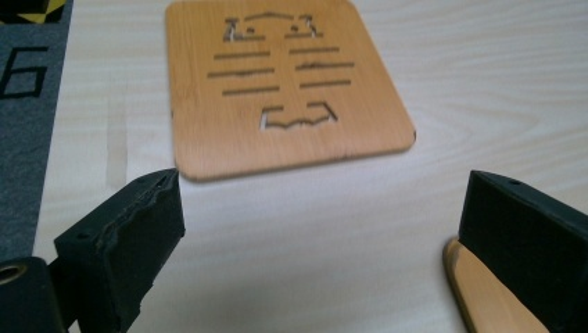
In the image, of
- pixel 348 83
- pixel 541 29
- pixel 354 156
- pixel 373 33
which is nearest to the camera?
pixel 354 156

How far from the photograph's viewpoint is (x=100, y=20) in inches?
7.82

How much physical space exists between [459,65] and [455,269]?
0.516ft

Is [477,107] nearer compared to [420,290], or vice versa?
[420,290]

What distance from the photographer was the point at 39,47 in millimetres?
946

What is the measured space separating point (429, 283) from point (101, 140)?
0.596 ft

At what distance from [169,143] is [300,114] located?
0.076m

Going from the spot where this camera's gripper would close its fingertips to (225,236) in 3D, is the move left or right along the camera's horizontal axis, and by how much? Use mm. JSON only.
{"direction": "left", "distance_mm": 42}

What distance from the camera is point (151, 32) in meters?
0.200

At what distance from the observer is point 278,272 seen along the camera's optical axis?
13.9cm

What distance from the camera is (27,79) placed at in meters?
0.887

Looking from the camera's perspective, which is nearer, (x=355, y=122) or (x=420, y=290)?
(x=420, y=290)

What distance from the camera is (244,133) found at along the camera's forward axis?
171 millimetres

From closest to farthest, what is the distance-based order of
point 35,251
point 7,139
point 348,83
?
1. point 35,251
2. point 348,83
3. point 7,139

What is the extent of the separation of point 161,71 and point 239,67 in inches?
1.87

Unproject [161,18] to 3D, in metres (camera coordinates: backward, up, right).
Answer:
(-0.207, 0.102, -0.092)

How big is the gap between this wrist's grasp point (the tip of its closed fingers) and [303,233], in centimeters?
4.4

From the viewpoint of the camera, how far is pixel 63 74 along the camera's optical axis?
0.575 feet

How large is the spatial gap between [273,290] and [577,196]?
0.192m

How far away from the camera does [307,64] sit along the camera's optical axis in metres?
0.203

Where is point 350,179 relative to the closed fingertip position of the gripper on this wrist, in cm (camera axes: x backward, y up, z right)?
(-5.3, 0.0, 2.1)

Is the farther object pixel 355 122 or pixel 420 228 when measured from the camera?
pixel 355 122

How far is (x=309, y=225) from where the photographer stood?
0.497 ft

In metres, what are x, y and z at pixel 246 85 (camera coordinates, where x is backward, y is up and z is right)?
(-0.188, 0.051, -0.030)

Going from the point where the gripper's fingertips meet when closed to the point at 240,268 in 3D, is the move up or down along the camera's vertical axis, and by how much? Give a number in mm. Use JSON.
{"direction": "down", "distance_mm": 39}

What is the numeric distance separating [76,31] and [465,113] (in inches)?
10.26

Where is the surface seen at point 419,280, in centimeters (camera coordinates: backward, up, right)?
(-14.6, -5.6, 6.1)
